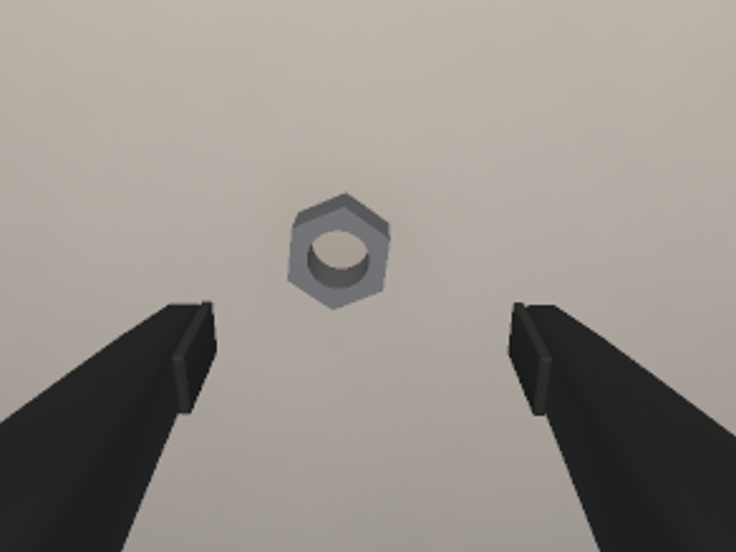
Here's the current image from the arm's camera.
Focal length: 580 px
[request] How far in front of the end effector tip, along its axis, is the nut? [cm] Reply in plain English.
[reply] Looks like 12.7 cm.
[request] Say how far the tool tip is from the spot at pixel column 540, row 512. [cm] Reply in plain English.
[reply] Distance is 24.7 cm.
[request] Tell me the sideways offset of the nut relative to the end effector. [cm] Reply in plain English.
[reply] It's 1.1 cm to the left.
